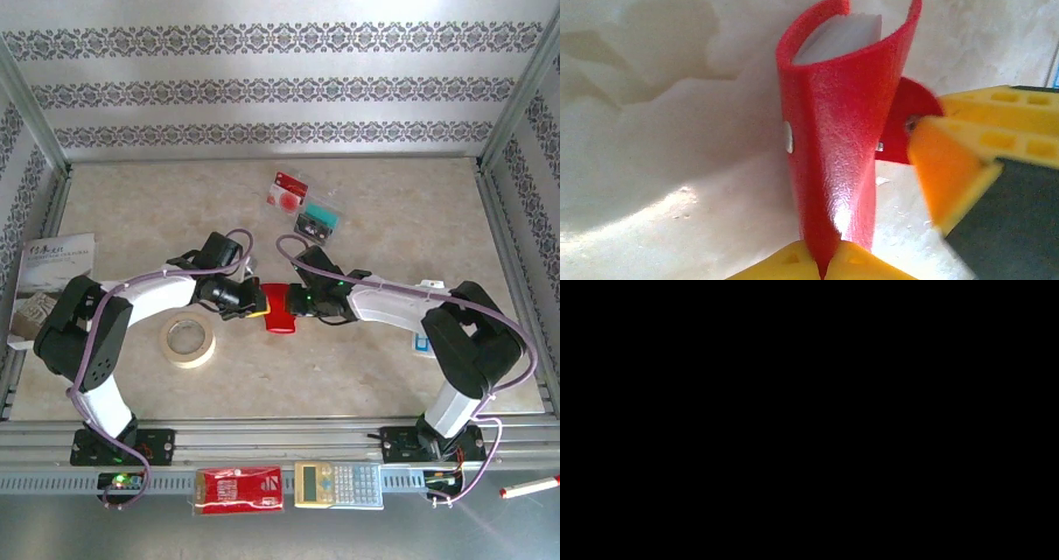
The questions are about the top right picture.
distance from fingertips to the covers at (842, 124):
4cm.
